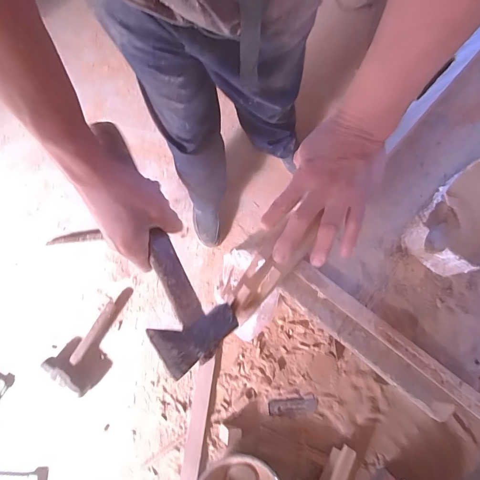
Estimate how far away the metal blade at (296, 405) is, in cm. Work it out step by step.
Edge pixels: (268, 408), (318, 404)
Physical span ~ 15.9 cm
Apparent span = sqrt((318 - 268)**2 + (408 - 404)**2) = 50 px
Focal length ~ 320 px
Distance from the camera = focal length * physical span / apparent span = 320 * 15.9 / 50 = 101.8 cm
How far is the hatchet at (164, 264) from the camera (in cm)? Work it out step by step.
Edge pixels: (91, 127), (225, 337)
Physical span ~ 28.2 cm
Apparent span = sqrt((225 - 91)**2 + (337 - 127)**2) = 249 px
Distance from the camera = focal length * physical span / apparent span = 320 * 28.2 / 249 = 36.2 cm
